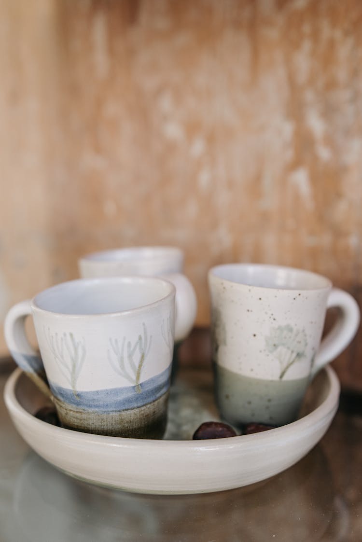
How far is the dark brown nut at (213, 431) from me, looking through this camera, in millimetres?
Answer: 443 millimetres
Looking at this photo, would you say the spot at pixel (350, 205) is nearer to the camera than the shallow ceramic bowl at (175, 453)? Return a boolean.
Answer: false
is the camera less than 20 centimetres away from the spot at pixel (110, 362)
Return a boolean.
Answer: false
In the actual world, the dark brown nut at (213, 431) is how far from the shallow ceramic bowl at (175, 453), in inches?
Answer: 2 inches
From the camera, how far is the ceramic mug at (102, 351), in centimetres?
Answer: 40 centimetres
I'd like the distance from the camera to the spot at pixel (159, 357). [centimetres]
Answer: 43 centimetres
